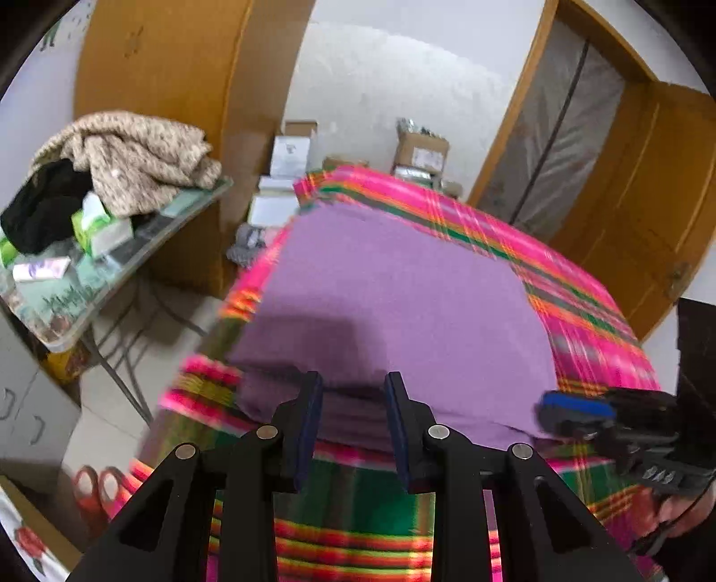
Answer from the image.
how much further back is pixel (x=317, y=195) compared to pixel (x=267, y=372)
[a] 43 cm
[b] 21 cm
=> b
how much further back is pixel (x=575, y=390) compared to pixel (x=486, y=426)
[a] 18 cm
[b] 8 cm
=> b
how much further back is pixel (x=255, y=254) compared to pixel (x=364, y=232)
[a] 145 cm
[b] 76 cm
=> b
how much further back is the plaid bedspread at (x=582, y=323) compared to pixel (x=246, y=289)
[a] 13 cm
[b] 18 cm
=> a
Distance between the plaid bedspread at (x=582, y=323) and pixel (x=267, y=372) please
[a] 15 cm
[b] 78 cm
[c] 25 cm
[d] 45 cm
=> d
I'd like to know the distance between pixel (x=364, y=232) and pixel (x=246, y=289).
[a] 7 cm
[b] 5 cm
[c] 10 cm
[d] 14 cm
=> c
